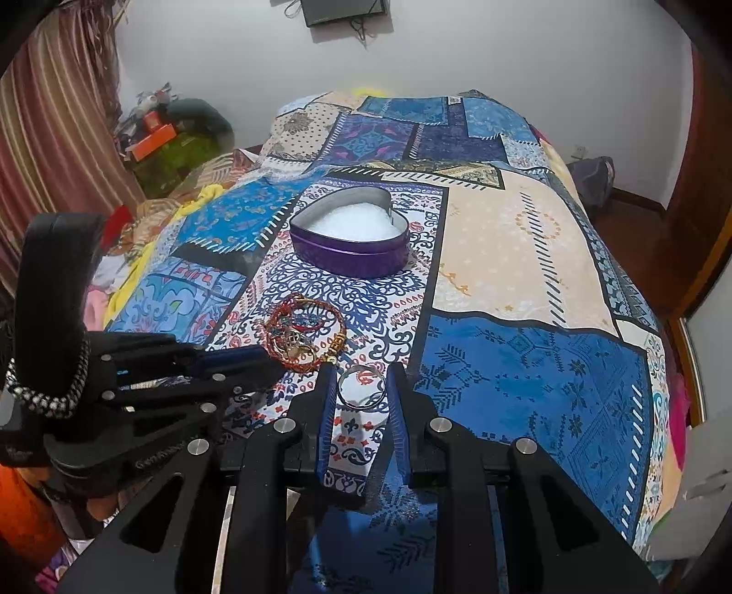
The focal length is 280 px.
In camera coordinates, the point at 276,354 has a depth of 0.18 meters.
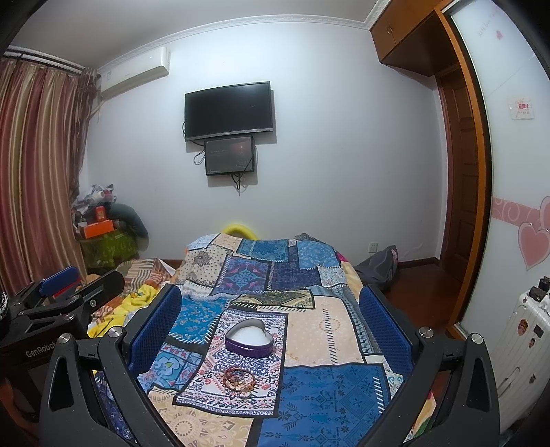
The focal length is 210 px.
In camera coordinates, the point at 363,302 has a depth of 0.10 meters.
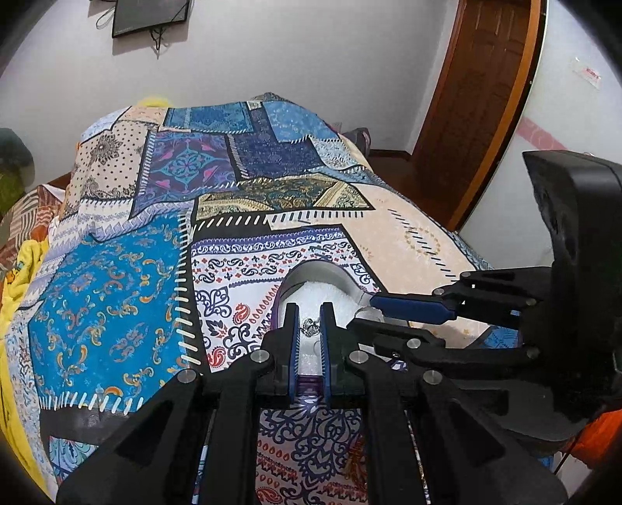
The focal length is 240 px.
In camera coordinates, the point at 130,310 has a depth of 0.16 meters.
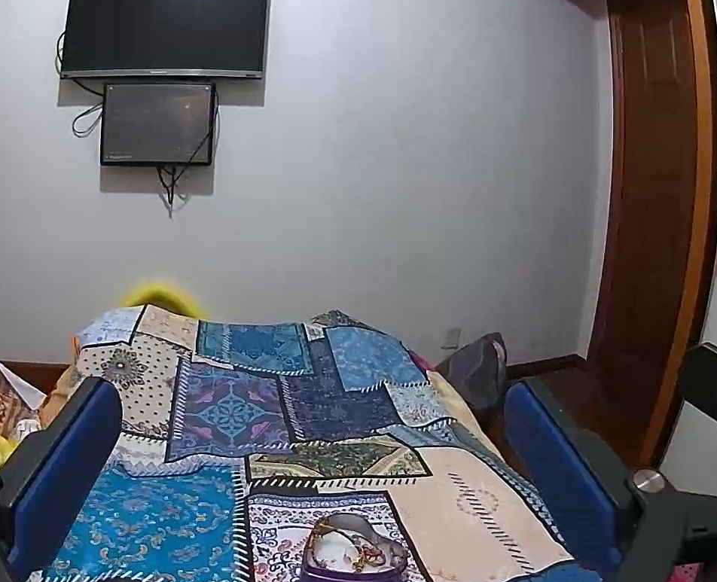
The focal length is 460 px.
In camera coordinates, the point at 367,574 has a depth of 0.36 meters.
